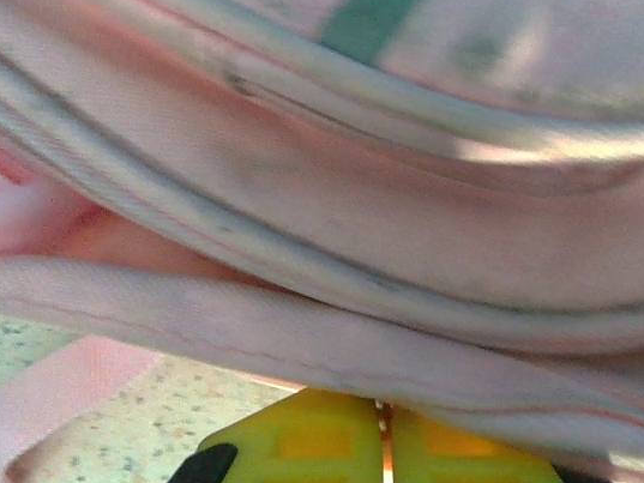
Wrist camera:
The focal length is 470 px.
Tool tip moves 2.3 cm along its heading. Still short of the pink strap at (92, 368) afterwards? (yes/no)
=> yes
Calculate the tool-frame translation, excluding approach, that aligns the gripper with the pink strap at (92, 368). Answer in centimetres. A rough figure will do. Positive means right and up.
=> (-10, -5)
